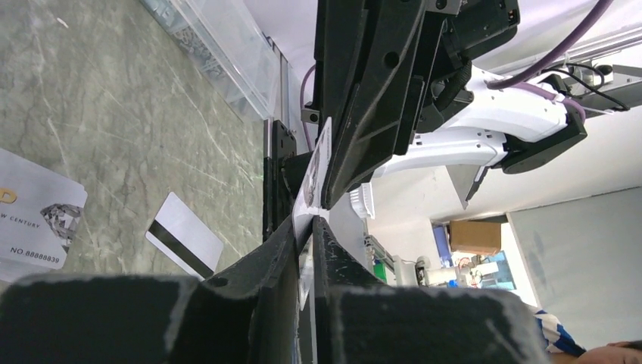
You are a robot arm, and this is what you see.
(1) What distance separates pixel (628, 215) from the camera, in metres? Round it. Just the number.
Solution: 2.33
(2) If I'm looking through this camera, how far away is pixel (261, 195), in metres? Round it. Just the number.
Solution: 0.46
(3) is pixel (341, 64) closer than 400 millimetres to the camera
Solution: Yep.
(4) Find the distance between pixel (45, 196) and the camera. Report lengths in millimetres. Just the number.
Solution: 199
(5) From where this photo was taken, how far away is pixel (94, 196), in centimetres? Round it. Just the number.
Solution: 23
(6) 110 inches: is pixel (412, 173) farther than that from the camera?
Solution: Nope.
